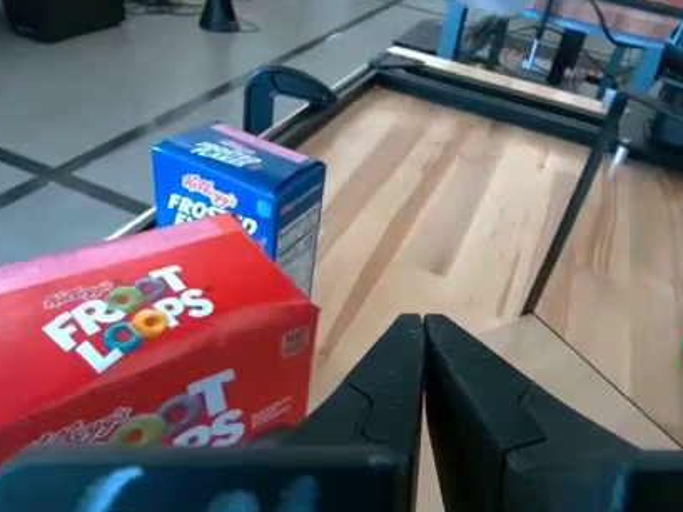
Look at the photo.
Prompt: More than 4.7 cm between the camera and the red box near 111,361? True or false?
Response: true

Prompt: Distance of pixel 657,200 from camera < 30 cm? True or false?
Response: false

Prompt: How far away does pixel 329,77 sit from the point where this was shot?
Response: 328.5 cm

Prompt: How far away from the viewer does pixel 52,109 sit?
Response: 253.8 cm

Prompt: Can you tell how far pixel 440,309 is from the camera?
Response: 37.3 cm

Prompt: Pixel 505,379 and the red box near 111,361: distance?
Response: 6.9 cm

